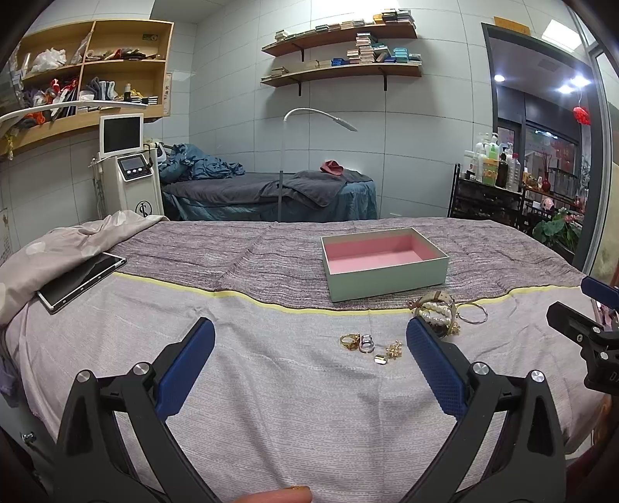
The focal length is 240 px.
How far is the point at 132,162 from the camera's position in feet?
3.653

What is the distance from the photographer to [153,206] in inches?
50.80

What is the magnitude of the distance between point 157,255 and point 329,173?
883 mm

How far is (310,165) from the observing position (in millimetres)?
1767

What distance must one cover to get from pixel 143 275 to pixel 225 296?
207mm

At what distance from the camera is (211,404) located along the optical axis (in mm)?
177

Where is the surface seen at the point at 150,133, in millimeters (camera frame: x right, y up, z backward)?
(-1768, 1297, -1982)

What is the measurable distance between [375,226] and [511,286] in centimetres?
39.2

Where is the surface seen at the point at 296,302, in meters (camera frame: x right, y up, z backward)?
(-0.019, -0.079, -0.352)

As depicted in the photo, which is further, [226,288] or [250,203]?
[250,203]

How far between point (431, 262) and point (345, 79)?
5.313 ft

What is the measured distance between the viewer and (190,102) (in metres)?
2.254

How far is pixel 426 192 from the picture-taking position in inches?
55.10

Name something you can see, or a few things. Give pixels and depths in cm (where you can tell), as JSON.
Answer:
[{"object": "box", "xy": [387, 283], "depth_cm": 34.2}, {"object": "tablet", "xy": [81, 277]}, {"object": "bed", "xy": [271, 406], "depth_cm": 18.2}]

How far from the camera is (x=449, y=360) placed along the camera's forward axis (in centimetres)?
7.0

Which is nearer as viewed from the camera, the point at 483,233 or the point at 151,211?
the point at 483,233

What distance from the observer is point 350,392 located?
19.5 cm

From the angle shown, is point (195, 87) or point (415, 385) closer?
point (415, 385)
